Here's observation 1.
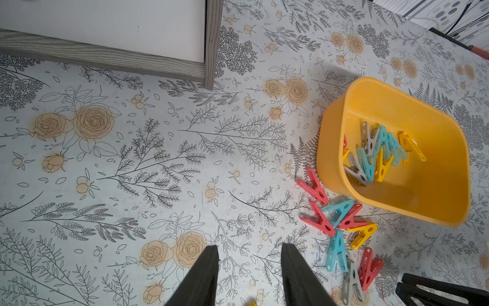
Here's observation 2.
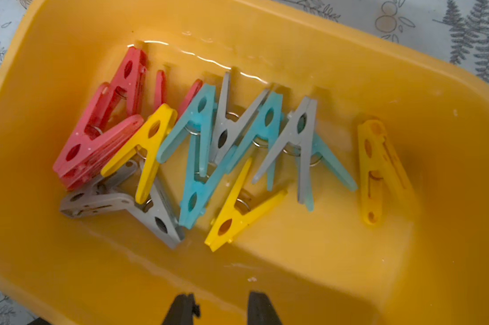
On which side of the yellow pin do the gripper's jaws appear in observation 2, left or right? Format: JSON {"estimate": "left"}
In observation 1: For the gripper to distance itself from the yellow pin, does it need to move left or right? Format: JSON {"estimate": "left"}
